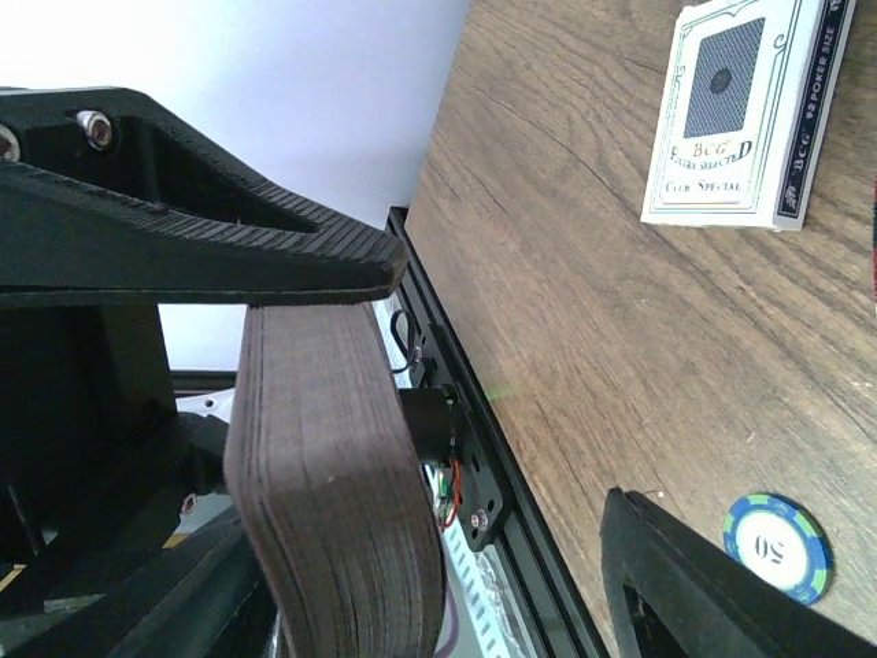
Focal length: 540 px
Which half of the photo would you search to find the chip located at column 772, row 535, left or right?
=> right
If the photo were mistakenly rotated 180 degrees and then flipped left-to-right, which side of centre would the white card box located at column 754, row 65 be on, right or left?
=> right
